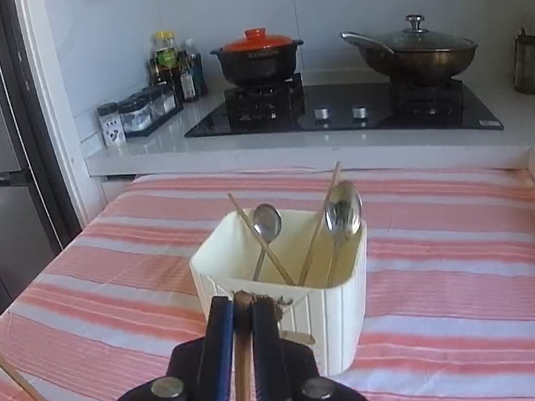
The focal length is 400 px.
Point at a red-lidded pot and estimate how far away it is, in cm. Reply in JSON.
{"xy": [257, 55], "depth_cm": 96.7}
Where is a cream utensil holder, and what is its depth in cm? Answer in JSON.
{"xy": [335, 318], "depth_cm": 34.2}
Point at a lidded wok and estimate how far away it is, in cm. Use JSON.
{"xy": [411, 52], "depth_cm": 79.1}
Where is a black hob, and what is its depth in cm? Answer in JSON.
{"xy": [345, 117], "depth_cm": 90.7}
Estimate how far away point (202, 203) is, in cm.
76.5
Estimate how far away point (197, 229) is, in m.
0.69
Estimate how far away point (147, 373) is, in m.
0.42
